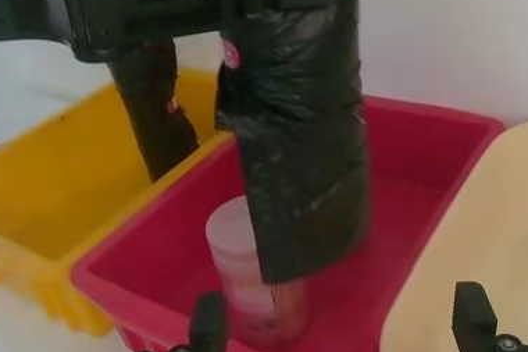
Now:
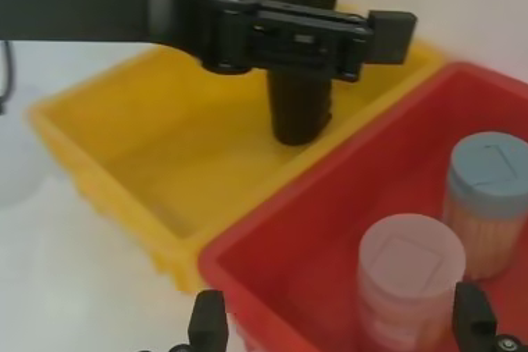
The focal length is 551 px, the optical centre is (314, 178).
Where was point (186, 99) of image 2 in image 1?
[69, 173]
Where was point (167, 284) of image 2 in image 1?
[61, 325]
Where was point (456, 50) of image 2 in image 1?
hidden
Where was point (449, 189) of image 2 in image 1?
hidden
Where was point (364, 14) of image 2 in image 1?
[215, 72]
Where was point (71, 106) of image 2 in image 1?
out of view
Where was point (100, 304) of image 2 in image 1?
out of view
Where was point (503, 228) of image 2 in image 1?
hidden
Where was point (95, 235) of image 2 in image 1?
out of view
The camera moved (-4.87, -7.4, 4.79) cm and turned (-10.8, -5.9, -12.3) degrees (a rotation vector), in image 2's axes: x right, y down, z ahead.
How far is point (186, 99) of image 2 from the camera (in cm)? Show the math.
Match in image 1: (69, 173)
Lens distortion: small
Corrected for the turn = (69, 173) rotated by (10.8, 5.9, 12.3) degrees = (146, 25)
Parallax in y = 25 − 99 = -74 px
Pixels from centre = 25 − 178 = -153 px
Depth = (focal length × move down − pixels from centre × move ahead) / parallax = (551 × (-7.4) − (-153) × 4.79) / (-74) = (-4077.4 − (-732.87)) / (-74) = -3344.53 / (-74) = 45.2 cm
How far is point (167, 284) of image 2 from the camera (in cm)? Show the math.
Match in image 1: (61, 325)
Lens distortion: small
Corrected for the turn = (61, 325) rotated by (10.8, 5.9, 12.3) degrees = (118, 168)
Parallax in y = 168 − 284 = -116 px
Pixels from centre = 168 − 178 = -10 px
Depth = (focal length × move down − pixels from centre × move ahead) / parallax = (551 × (-7.4) − (-10) × 4.79) / (-116) = (-4077.4 − (-47.9)) / (-116) = -4029.5 / (-116) = 34.7 cm
